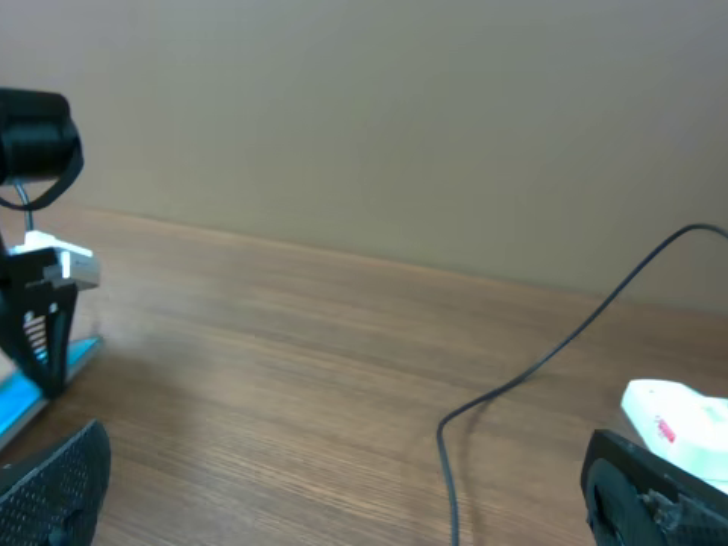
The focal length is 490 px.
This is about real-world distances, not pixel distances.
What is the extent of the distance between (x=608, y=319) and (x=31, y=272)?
1.765 feet

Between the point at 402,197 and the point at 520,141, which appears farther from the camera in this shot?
the point at 402,197

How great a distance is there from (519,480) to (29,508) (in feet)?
1.040

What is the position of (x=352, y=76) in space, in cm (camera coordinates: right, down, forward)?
(-1.4, -23.1, 57.6)

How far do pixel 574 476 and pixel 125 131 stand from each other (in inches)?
27.16

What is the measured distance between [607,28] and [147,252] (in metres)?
0.574

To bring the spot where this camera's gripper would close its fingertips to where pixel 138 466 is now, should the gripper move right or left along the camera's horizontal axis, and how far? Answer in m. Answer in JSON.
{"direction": "left", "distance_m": 0.143}

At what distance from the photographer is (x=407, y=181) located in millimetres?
607

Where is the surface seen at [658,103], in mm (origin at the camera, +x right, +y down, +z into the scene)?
(298, -171, 504)

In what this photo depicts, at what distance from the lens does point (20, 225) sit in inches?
26.67

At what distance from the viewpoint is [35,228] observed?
0.667m

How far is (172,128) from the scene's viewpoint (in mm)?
667

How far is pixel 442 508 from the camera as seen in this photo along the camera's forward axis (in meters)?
0.304

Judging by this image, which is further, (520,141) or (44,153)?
(520,141)

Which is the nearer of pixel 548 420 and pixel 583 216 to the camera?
pixel 548 420

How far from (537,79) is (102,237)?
57.7 cm

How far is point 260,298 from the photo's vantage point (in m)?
0.529

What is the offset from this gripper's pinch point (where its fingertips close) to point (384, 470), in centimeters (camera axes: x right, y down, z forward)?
(1.7, 9.7, 23.2)

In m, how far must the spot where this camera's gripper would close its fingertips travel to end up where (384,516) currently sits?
0.230

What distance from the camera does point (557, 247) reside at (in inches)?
23.22

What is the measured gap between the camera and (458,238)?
618 mm

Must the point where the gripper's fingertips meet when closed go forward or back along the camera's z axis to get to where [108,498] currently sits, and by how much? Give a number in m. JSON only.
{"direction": "forward", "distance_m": 0.196}

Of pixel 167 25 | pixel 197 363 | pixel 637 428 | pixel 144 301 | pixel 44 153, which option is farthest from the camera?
pixel 167 25

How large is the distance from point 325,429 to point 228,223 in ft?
1.400

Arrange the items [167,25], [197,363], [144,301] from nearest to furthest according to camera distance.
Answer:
1. [197,363]
2. [144,301]
3. [167,25]

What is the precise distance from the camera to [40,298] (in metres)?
0.316

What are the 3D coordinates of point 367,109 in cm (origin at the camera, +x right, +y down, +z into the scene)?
(0.4, -19.4, 58.6)
